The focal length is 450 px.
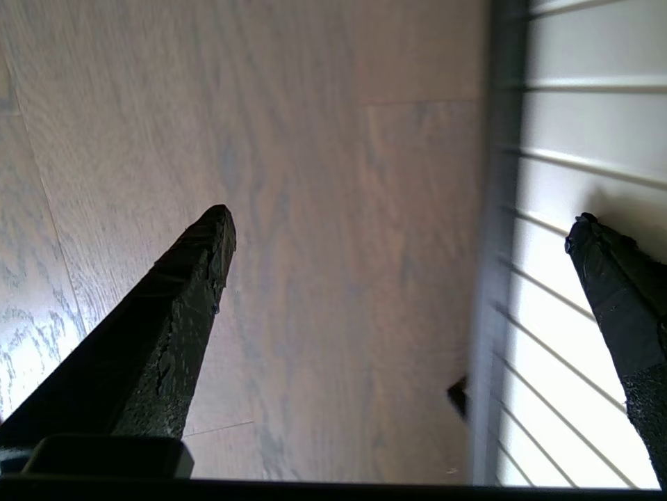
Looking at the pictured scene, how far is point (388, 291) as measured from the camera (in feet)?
1.525

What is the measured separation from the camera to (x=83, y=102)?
35.1 cm

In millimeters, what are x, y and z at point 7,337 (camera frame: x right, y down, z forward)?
(-276, 74, 396)

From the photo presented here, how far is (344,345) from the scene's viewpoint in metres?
0.476

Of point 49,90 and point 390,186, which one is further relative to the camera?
point 390,186

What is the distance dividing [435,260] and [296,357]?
178 mm

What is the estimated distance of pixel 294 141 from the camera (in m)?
0.394

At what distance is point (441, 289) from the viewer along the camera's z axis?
0.478 metres

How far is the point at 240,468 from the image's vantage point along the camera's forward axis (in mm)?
502

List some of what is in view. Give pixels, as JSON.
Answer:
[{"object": "thin dark bar handle", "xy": [501, 208]}]

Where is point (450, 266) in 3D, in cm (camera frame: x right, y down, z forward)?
(12.6, 1.7, 47.1)

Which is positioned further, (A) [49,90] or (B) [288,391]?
(B) [288,391]

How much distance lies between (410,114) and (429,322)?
0.223 meters

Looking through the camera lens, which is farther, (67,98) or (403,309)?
(403,309)

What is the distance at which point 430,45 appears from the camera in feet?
1.282

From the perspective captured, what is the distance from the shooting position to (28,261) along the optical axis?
38.0cm

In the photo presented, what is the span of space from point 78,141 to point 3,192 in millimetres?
68

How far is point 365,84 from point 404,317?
0.788 feet
